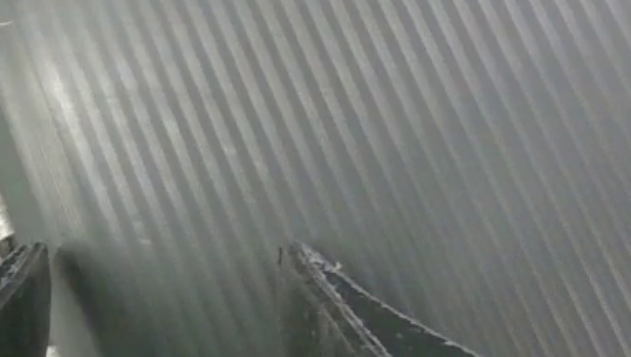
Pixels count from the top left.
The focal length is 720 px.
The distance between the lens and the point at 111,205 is 15.3 cm.
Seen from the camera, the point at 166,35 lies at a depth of 15.7 cm.
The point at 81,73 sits 15.3 cm from the camera.
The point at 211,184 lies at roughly 15.6 cm from the camera.
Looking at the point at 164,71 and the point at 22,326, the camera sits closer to the point at 22,326.
